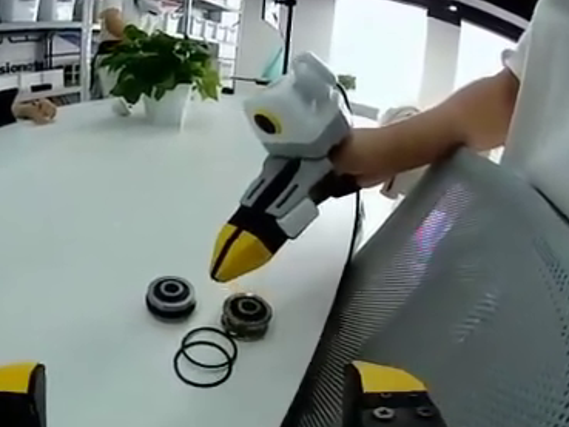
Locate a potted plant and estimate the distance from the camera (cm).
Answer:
(158, 68), 79.5 cm

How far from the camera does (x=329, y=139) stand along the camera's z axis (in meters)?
0.263

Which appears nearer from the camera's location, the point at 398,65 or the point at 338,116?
the point at 338,116

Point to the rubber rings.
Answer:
(205, 359)

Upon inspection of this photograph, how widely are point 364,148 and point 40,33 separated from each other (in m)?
3.148

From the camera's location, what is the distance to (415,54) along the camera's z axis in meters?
4.810

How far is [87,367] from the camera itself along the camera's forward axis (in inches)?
7.35

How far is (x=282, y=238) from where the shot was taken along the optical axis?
0.267 m

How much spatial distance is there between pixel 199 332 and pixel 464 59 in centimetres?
611.9

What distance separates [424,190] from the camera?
1.116 ft

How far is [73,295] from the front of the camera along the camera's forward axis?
0.802 ft

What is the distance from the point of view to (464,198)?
0.867ft

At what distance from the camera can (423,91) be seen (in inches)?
195.95

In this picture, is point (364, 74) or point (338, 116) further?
point (364, 74)

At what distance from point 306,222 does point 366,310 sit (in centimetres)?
11.3

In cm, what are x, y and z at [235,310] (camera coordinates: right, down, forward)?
(-3.9, 8.1, 26.0)

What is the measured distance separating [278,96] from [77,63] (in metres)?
3.171

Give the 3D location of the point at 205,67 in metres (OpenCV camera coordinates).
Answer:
(-0.215, -0.436, 0.877)

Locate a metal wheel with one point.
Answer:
(245, 315)

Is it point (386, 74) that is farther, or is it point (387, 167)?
point (386, 74)
